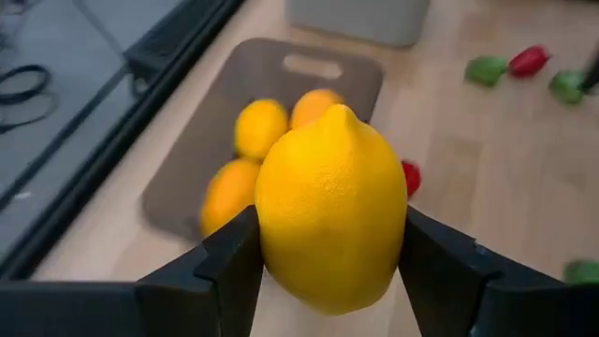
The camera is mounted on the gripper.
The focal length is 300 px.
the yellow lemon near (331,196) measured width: 4.4 cm.
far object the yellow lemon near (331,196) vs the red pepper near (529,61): The red pepper.
